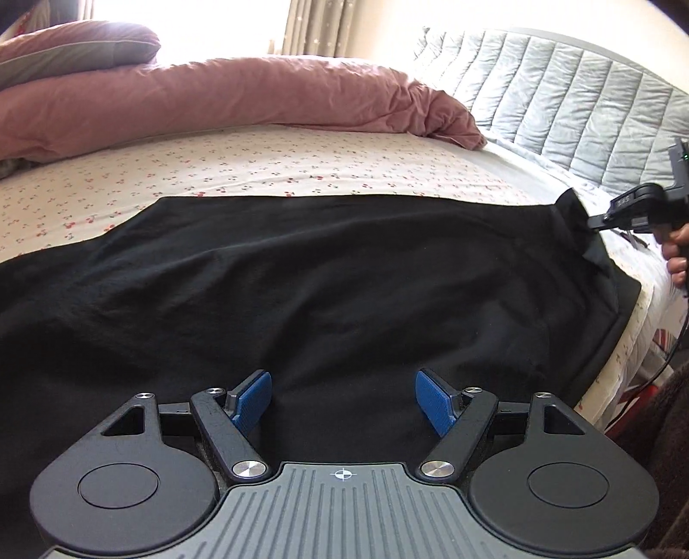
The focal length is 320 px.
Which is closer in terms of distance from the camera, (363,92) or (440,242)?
(440,242)

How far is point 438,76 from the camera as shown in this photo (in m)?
1.285

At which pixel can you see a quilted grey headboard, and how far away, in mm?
[581, 102], 777 mm

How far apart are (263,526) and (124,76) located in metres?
0.694

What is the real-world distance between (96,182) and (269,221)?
30.0 cm

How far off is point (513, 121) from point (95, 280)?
1.391 meters

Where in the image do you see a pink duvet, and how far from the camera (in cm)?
[215,99], 49.8 cm

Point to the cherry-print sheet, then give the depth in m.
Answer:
(258, 168), 0.396 m

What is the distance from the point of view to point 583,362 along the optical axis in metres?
0.186

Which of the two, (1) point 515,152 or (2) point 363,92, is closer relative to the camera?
(2) point 363,92

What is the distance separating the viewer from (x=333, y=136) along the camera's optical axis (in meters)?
0.657

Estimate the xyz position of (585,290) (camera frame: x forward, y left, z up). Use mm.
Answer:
(259, -241, 6)

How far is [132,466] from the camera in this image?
0.051m

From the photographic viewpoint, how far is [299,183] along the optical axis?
1.206ft

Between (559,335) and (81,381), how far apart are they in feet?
0.973

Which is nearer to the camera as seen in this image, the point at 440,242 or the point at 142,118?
the point at 440,242

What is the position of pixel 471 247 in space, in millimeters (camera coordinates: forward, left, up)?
(267, -109, 44)

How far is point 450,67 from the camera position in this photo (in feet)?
4.011

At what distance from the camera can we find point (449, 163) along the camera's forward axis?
2.079 ft

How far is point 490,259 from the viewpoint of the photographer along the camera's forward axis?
0.260 meters
